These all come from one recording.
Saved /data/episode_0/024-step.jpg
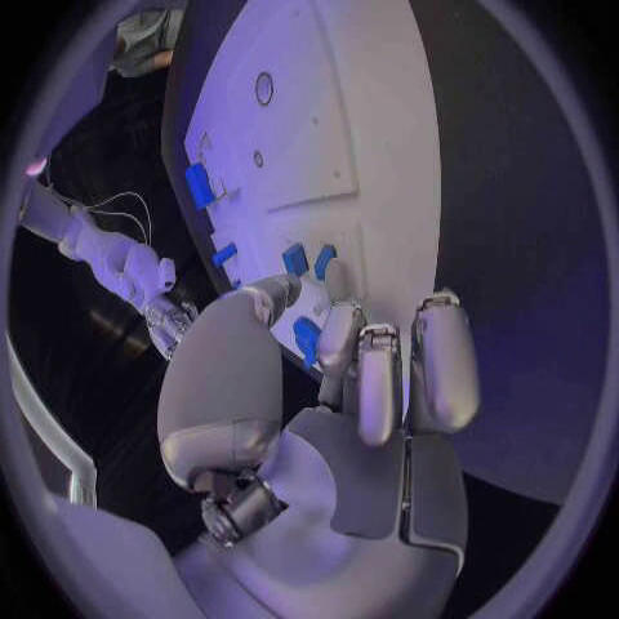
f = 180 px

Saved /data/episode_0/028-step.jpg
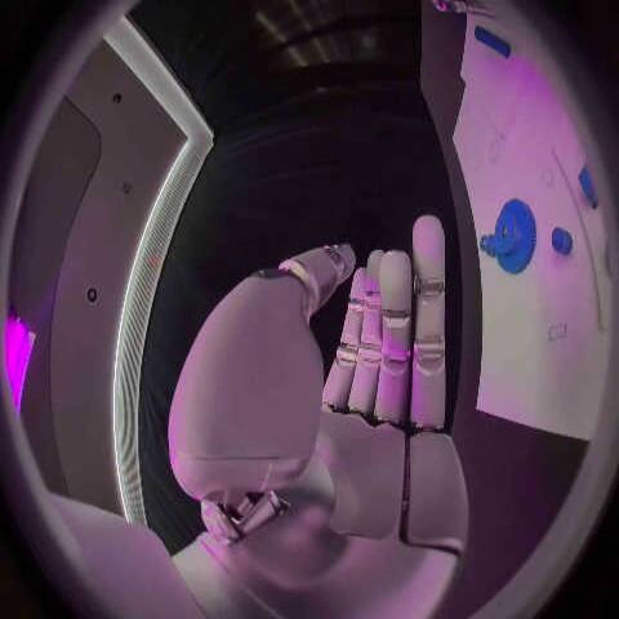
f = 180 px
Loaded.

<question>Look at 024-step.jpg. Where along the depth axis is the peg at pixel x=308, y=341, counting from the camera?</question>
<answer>233mm.</answer>
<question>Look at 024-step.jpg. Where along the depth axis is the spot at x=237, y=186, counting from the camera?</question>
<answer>187mm.</answer>
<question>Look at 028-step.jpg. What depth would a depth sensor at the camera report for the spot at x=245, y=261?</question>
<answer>756mm.</answer>
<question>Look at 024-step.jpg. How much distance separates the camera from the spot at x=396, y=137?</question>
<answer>70mm.</answer>
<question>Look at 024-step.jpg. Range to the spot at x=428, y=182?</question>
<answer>73mm.</answer>
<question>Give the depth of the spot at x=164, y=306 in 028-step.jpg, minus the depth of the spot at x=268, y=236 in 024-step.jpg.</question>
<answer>766mm.</answer>
